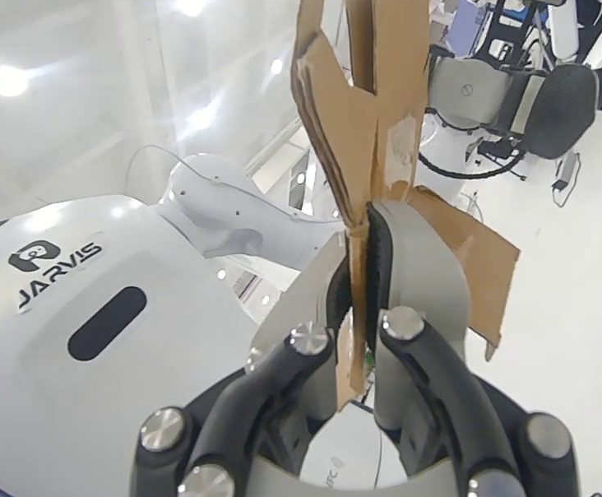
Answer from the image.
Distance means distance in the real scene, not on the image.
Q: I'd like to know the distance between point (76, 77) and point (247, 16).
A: 91.0 inches
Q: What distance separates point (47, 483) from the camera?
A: 11.2 inches
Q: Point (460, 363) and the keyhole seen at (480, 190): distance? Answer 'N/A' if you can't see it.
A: N/A
